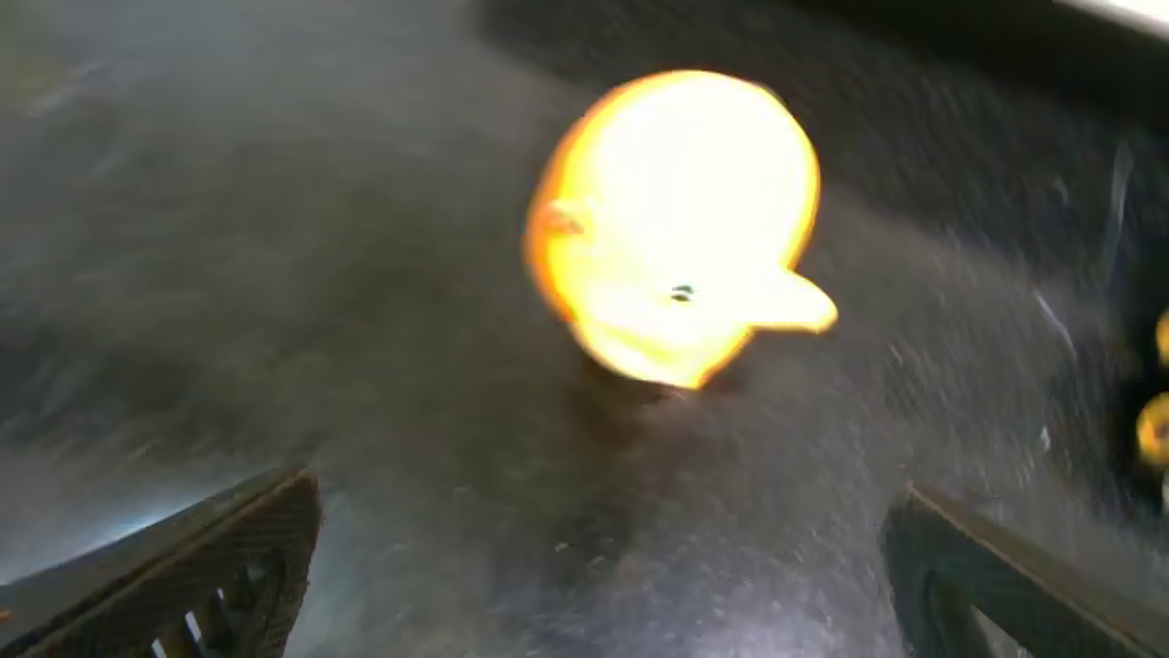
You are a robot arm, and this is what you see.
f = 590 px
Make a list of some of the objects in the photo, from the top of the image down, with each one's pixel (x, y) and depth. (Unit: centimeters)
- small yellow object: [669, 227], 14.2 cm
- small yellow object: [1153, 421], 23.2 cm

